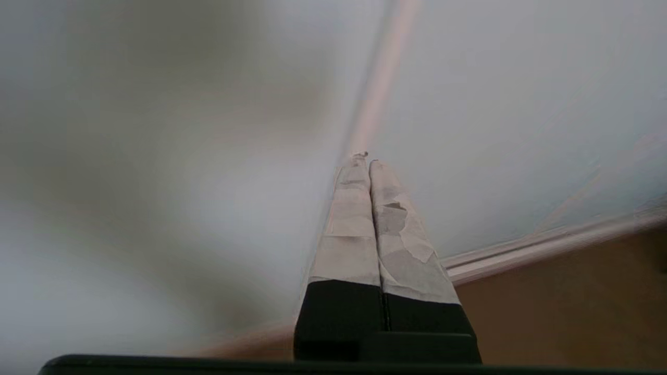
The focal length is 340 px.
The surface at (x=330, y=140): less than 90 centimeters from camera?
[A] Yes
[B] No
[A]

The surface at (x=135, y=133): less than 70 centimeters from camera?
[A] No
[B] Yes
[B]

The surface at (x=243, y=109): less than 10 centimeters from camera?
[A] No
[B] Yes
[A]

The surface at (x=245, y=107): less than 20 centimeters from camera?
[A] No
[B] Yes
[A]

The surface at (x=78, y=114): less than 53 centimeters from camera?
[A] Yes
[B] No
[A]

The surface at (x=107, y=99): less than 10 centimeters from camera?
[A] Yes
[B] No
[B]

